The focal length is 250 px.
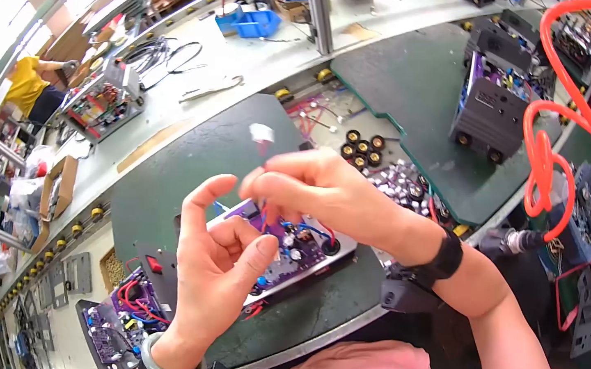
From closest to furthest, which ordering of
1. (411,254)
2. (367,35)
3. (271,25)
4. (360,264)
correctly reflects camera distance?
(411,254) < (360,264) < (367,35) < (271,25)

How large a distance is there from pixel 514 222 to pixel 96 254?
1268 millimetres

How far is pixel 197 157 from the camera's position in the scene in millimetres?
607

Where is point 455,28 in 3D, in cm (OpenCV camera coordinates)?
(63.3, -62.0, 70.0)

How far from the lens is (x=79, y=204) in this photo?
66.5 cm

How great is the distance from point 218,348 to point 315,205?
17.32 inches

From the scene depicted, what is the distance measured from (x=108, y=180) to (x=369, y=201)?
0.83 meters

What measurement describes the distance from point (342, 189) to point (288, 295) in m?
0.31

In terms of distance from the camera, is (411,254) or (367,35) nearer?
(411,254)

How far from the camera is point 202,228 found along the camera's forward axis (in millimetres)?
189

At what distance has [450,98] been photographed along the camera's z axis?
547 millimetres

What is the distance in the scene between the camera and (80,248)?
2.159 feet

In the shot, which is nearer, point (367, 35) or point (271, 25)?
point (367, 35)

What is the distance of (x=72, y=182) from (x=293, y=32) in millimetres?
1000

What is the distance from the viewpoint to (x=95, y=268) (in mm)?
648

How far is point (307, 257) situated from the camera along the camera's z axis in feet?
1.04

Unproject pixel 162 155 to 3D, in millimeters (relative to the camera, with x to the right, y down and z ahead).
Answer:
(-378, -83, 642)

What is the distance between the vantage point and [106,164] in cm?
70.3

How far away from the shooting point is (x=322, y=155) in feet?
0.64

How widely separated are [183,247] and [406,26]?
95.1cm

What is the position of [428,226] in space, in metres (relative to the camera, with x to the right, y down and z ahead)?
(0.116, 0.036, 0.194)

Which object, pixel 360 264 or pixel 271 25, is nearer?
pixel 360 264

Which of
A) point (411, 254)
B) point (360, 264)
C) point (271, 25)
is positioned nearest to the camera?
point (411, 254)
